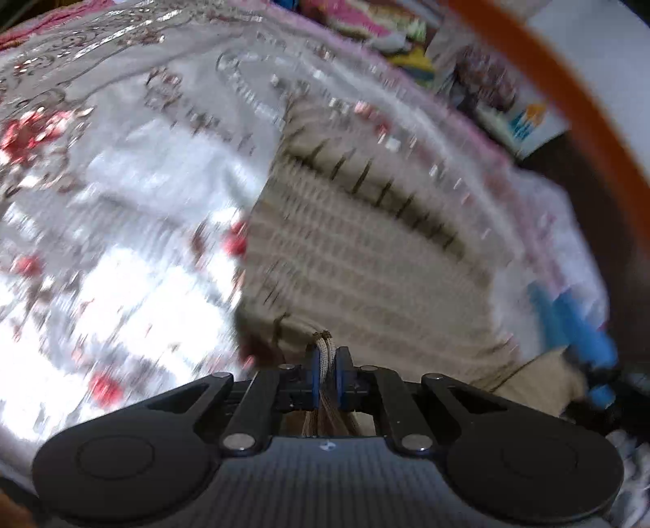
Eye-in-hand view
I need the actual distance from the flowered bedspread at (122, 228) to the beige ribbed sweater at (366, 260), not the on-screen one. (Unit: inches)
8.9 in
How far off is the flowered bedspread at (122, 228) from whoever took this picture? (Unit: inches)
7.4 in
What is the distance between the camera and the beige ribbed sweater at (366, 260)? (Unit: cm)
30.3 cm
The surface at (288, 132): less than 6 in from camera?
no
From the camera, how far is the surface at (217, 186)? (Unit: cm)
24.4 cm
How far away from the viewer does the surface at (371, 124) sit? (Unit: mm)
518 mm
